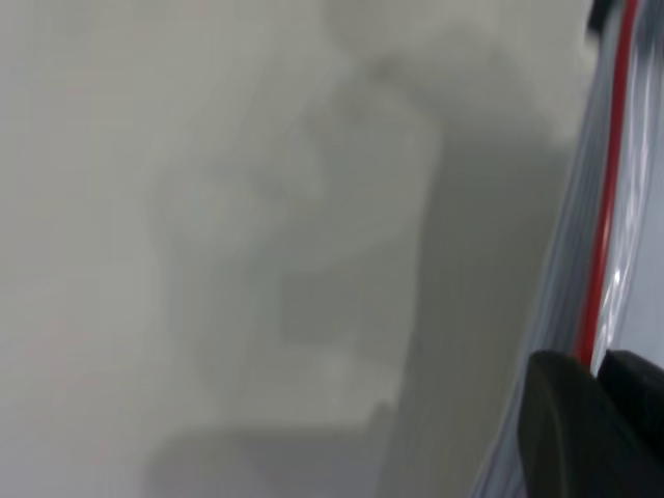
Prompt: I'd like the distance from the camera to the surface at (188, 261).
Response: 9.3 in.

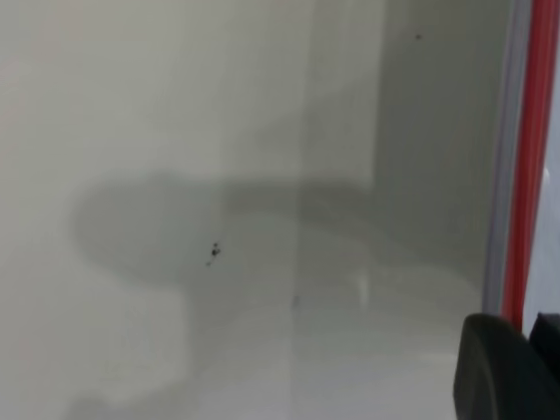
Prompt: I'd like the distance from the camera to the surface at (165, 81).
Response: 7.4 in.

